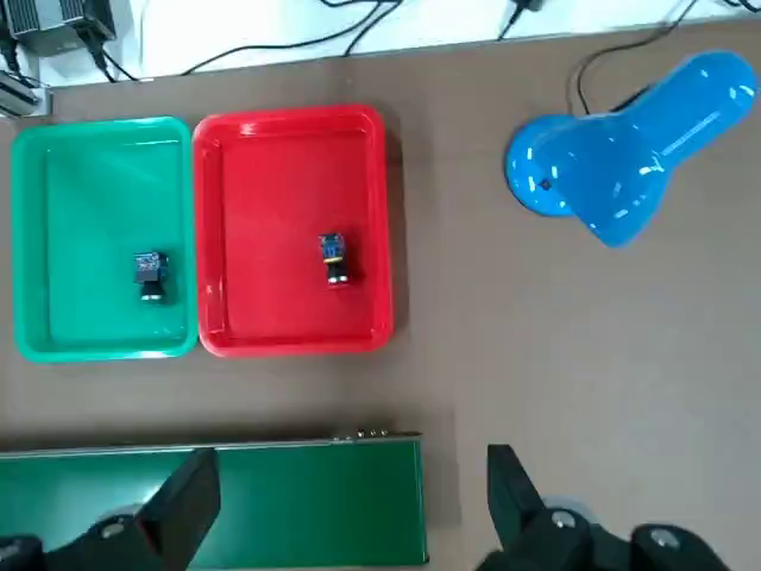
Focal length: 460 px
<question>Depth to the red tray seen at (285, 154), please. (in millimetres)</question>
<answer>Estimated at 651 mm.</answer>
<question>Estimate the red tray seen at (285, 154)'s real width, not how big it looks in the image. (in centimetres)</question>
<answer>Looks like 26.3 cm.</answer>
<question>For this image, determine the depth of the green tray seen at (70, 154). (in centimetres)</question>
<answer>Approximately 66.9 cm.</answer>
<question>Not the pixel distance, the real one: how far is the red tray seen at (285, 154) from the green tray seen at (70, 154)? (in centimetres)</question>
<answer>Best guess: 32.1 cm.</answer>
